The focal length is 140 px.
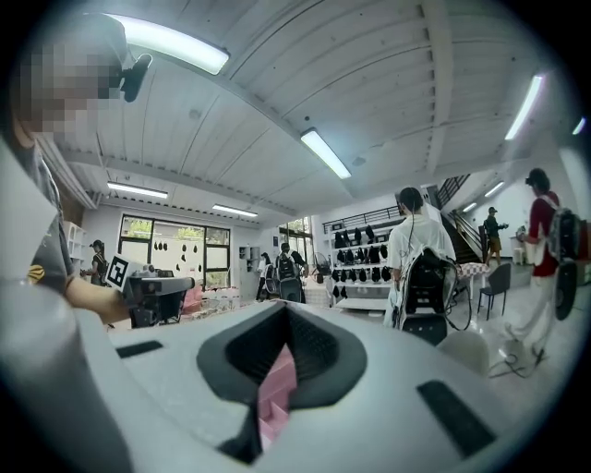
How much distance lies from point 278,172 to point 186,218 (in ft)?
11.551

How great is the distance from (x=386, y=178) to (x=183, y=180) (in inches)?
169.79

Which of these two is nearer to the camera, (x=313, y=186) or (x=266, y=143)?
(x=266, y=143)

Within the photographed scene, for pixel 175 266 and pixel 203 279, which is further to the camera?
pixel 203 279

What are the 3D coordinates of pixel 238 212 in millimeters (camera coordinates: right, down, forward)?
(-1243, -607, 3332)

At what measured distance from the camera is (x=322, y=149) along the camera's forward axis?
1510mm

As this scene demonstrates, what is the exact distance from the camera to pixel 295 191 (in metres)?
3.316

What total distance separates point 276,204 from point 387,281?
10.973 feet

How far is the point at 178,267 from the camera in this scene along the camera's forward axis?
3.613 metres

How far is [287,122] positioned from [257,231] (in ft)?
14.951

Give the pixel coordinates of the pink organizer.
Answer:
(275, 397)

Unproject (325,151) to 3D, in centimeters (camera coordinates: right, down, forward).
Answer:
(45.1, -105.2, 153.6)

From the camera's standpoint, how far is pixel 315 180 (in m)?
2.862

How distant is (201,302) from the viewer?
2.652 meters

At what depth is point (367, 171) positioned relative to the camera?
251.3 centimetres

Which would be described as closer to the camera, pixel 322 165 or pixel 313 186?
pixel 322 165

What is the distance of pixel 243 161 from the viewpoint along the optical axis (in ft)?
6.956

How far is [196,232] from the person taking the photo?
4.186 meters
